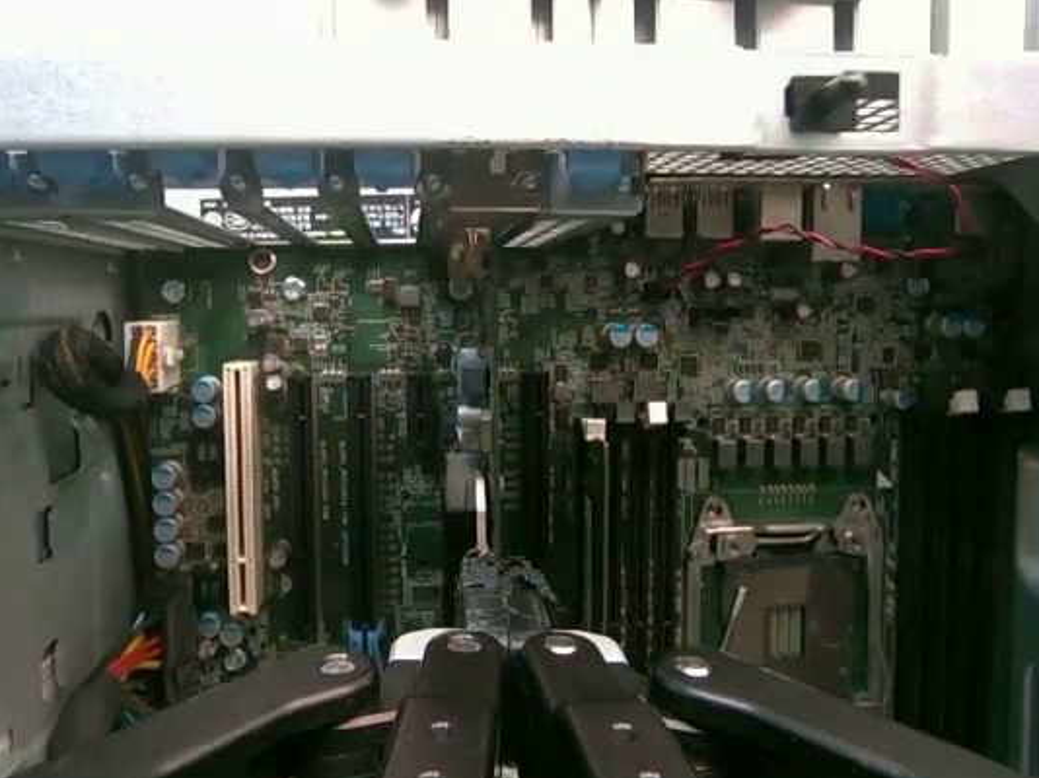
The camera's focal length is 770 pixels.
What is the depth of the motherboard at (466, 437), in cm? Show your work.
Physical size: about 27.5 cm
Endpoints: (151, 426), (899, 454)
Apparent size = sqrt((899 - 151)^2 + (454 - 426)^2) = 749 px
Distance = focal length * physical size / apparent size = 770 * 27.5 / 749 = 28.3 cm
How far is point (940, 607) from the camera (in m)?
0.289
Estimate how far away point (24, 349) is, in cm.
19.9
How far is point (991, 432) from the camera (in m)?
0.286
